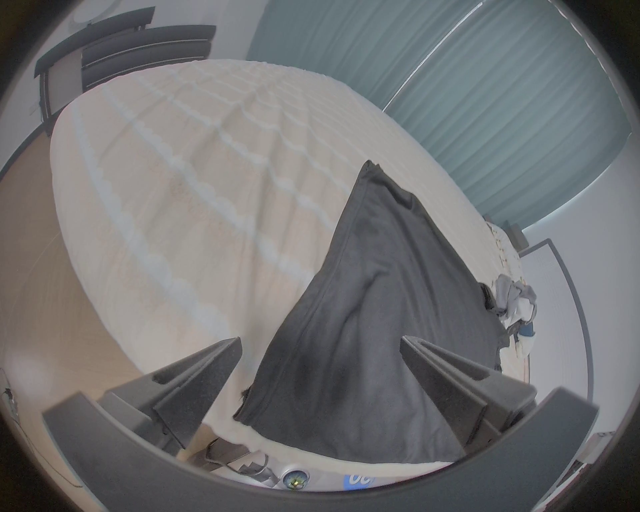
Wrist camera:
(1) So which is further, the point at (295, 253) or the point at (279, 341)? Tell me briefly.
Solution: It would be the point at (295, 253).
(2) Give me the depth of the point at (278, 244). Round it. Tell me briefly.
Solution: About 15 cm from the camera.
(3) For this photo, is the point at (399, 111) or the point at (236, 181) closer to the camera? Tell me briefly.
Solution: It's the point at (236, 181).
